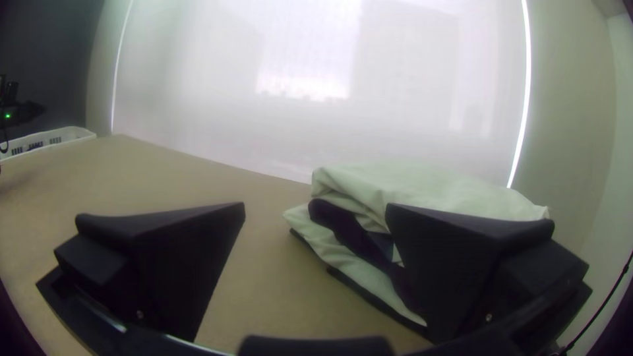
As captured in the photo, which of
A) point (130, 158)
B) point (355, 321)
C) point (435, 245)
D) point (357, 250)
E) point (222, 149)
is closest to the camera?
point (435, 245)

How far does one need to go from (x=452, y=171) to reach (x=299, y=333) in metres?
0.30

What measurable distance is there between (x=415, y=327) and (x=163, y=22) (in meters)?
1.22

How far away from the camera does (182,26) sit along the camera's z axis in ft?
2.29

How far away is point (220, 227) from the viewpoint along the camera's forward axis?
7.9cm

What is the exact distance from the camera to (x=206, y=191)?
16.69 inches

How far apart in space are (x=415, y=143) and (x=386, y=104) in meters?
0.14

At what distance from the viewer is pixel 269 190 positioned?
1.623 feet

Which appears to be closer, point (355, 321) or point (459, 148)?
point (355, 321)

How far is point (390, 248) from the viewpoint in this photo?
0.23 metres

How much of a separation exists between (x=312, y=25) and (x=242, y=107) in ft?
1.12

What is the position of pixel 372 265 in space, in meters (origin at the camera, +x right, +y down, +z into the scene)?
(0.065, 0.136, 0.239)

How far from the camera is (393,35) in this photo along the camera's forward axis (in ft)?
1.88

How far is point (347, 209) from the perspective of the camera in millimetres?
282

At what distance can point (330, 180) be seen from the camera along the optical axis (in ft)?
0.95

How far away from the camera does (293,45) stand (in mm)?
634

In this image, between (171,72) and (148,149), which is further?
(171,72)

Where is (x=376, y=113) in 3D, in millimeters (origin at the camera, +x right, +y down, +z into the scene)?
(167, -107, 620)

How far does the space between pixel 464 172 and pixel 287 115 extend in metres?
0.58

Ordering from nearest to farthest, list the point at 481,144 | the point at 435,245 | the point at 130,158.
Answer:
the point at 435,245
the point at 130,158
the point at 481,144

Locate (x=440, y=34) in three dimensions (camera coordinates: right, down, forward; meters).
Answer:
(0.372, -0.350, 0.541)

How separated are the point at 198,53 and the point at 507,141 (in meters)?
1.12

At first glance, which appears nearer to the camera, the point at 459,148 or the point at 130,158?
the point at 130,158
